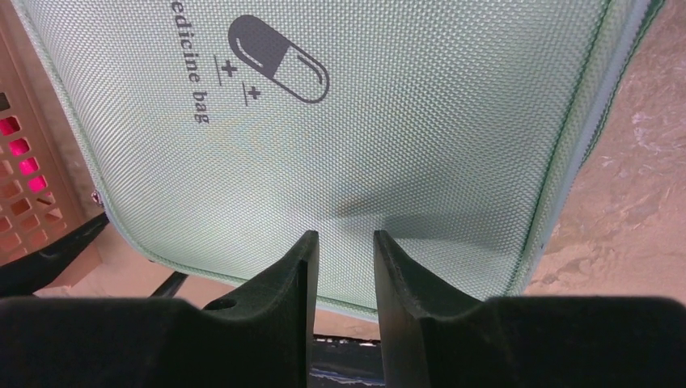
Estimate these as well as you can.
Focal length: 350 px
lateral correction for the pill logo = Left
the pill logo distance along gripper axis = 0.038 m
